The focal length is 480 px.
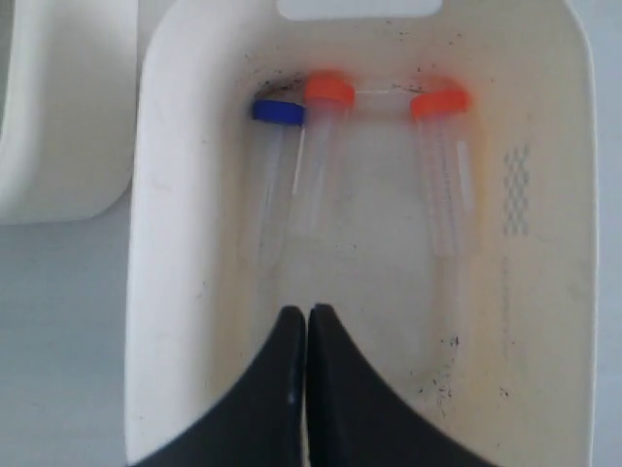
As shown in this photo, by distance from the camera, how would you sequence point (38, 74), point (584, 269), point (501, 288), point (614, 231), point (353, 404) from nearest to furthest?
point (353, 404), point (584, 269), point (38, 74), point (501, 288), point (614, 231)

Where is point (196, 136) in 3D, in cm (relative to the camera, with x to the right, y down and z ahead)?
(-5.8, -4.0, 24.7)

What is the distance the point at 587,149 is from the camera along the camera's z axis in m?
0.18

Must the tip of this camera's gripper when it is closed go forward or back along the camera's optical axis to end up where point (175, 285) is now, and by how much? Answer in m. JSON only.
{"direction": "forward", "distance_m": 0.109}

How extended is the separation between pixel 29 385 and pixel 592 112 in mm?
389

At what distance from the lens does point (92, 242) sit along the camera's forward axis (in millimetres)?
350

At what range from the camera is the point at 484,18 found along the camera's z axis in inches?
8.64

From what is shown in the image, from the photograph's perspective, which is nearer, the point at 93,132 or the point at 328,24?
the point at 328,24

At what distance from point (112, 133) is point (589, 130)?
26.9cm

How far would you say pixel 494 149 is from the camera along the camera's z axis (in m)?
0.29

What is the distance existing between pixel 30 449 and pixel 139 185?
274 millimetres

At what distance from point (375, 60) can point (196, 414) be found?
0.23 metres

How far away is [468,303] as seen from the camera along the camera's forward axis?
316mm

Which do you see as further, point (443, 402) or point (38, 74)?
point (443, 402)

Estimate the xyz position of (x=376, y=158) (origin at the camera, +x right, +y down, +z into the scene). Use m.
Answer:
(0.046, -0.039, 0.327)

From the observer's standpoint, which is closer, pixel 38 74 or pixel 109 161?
pixel 38 74

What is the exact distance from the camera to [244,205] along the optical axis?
13.04 inches

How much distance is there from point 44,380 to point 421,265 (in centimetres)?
28.3

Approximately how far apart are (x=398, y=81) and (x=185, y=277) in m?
0.19

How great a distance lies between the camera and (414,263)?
32.2cm

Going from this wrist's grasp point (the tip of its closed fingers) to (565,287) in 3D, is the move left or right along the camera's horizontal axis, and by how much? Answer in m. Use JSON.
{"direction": "right", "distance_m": 0.105}

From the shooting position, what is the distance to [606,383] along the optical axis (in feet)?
1.00

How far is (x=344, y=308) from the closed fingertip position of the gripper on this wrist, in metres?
0.21

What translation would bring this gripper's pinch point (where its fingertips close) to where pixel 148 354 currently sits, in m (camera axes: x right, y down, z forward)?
(-0.068, 0.028, 0.085)

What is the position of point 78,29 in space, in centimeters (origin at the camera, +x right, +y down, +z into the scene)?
(-12.6, -10.1, 26.5)

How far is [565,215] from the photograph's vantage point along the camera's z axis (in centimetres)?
19.9

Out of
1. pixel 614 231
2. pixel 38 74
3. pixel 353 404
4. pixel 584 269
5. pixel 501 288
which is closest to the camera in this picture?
pixel 353 404
